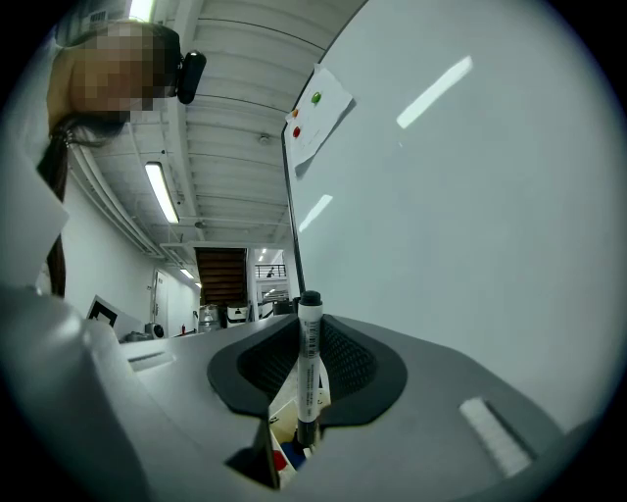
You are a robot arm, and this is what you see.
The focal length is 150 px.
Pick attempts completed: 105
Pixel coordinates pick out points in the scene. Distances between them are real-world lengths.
Q: Work out how far the point at (245, 276) is from the point at (255, 139).
A: 3.54 m
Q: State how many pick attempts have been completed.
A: 105 pick attempts have been completed.
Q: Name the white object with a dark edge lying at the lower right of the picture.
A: A whiteboard eraser, by its look
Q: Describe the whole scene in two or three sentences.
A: The camera looks past a grey surface and black gripper fingers toward an indoor space with white walls, a white ceiling and long bright lights. A large whiteboard fills the right side, with a sheet of paper pinned to it by small coloured magnets. A person with a blurred face and a long ponytail is at the upper left.
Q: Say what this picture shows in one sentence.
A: A wide fisheye view shows a gripper holding an upright marker beside a large whiteboard, with a person at the upper left.
Q: Tell me the distance between the camera and the marker at pixel (310, 343).
A: 0.09 m
